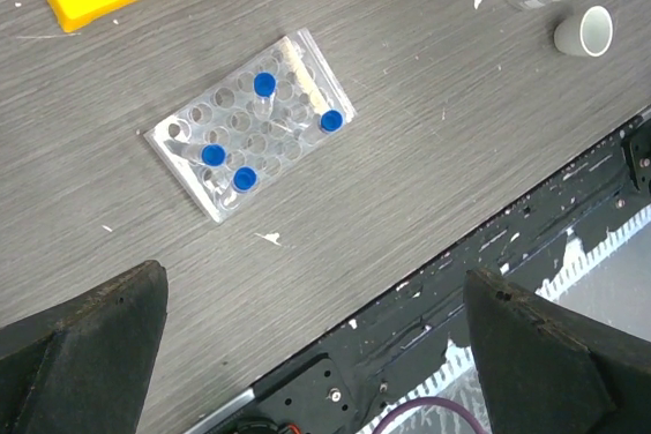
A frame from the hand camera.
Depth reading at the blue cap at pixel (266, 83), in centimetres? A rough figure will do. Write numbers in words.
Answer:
twenty-nine centimetres
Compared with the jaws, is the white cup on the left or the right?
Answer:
right
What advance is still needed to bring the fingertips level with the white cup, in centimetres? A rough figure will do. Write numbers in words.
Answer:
thirty-four centimetres
